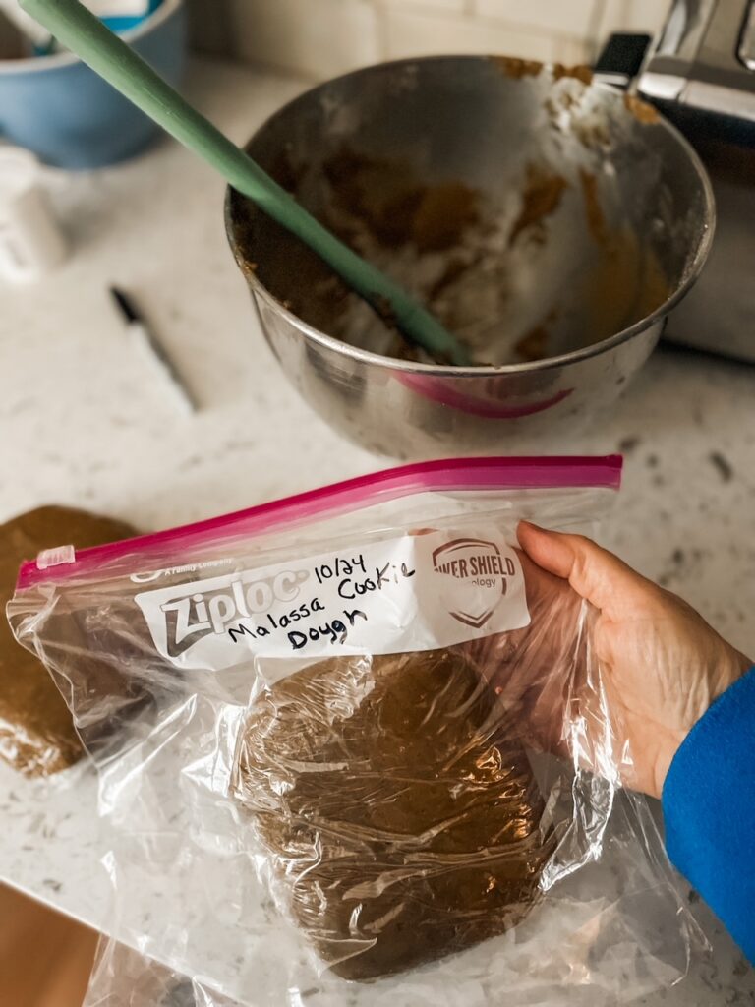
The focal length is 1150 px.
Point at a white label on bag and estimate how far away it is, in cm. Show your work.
Location: (344, 604)
Opposite edges: (148, 625), (522, 580)
Span in pixels = √((522 - 148)² + (625 - 580)²) = 377 px
Real span ≈ 16.2 cm
Depth = focal length × real span / span in pixels = 1150 × 16.2 / 377 = 49.4 cm
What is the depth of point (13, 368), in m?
0.72
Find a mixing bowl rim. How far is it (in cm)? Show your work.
Location: (483, 369)
Opposite edges: (233, 252), (704, 256)
Span in pixels = √((704 - 233)² + (256 - 252)²) = 471 px
Real span ≈ 20.8 cm
Depth = focal length × real span / span in pixels = 1150 × 20.8 / 471 = 50.8 cm
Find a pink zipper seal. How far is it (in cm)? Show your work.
Location: (343, 501)
Opposite edges: (22, 566), (620, 455)
Span in pixels = √((620 - 22)² + (566 - 455)²) = 608 px
Real span ≈ 26.8 cm
Depth = focal length × real span / span in pixels = 1150 × 26.8 / 608 = 50.7 cm
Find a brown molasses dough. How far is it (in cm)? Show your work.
Location: (391, 807)
Opposite edges: (319, 663), (461, 950)
Span in pixels = √((461 - 319)² + (950 - 663)²) = 320 px
Real span ≈ 13.9 cm
Depth = focal length × real span / span in pixels = 1150 × 13.9 / 320 = 50.0 cm
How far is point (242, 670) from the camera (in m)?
0.51
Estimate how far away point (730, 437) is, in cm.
65.3
